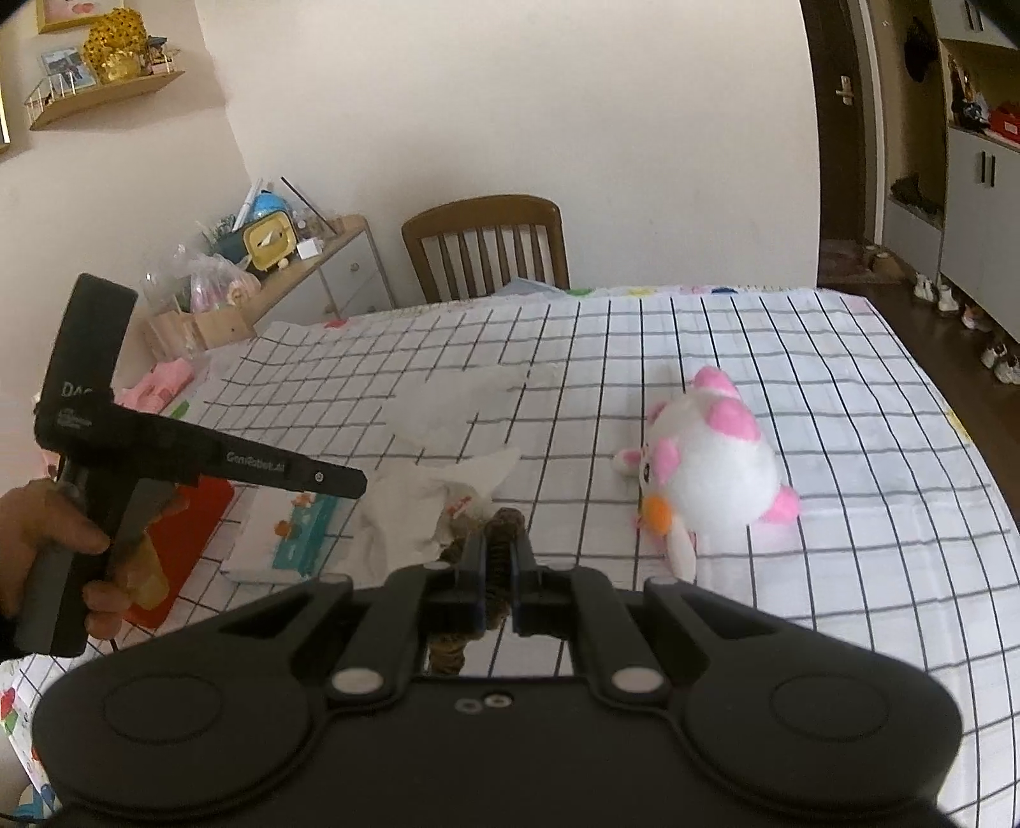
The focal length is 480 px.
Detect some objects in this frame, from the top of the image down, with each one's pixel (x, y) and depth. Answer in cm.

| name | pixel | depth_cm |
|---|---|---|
| wooden chair | [469, 236] | 121.1 |
| white drawer cabinet | [347, 272] | 115.5 |
| pink cloth | [157, 388] | 69.0 |
| white cloth | [432, 414] | 46.7 |
| white pink plush toy | [706, 467] | 24.0 |
| white cloth | [400, 521] | 36.4 |

